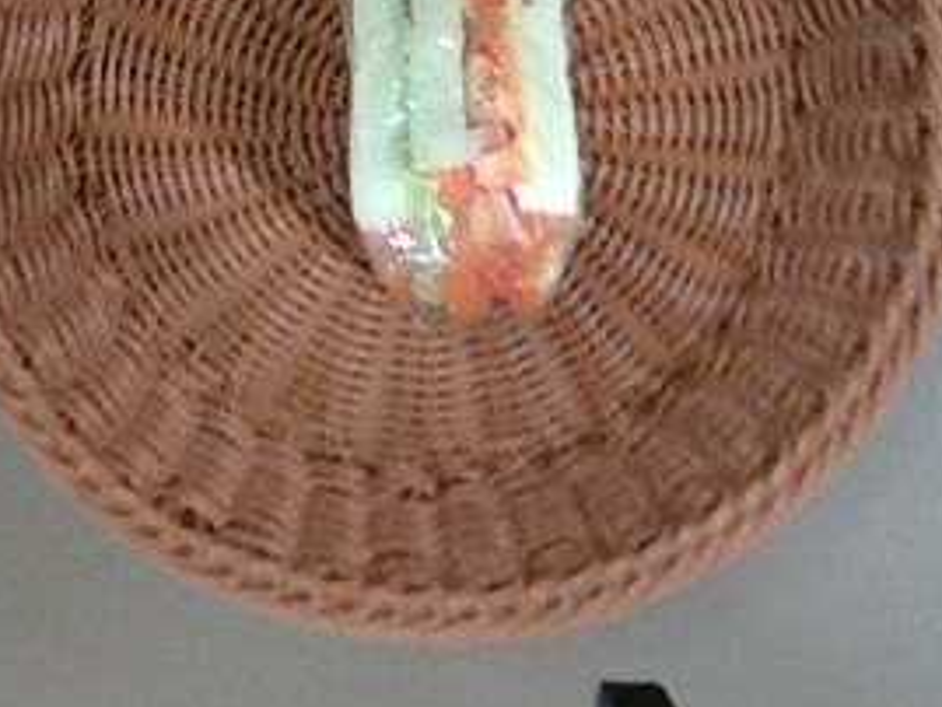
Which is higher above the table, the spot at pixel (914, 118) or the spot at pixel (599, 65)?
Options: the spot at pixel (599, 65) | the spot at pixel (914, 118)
the spot at pixel (914, 118)
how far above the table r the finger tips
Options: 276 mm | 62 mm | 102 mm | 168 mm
276 mm
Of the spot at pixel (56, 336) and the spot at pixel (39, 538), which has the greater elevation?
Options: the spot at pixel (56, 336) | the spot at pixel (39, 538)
the spot at pixel (56, 336)
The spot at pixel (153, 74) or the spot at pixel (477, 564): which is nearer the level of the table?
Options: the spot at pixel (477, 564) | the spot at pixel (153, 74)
the spot at pixel (153, 74)
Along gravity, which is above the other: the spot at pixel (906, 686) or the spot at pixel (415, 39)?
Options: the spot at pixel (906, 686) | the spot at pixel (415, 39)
the spot at pixel (415, 39)
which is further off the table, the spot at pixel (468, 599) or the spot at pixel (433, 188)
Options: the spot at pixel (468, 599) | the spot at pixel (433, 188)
the spot at pixel (433, 188)
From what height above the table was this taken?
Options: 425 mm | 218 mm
425 mm
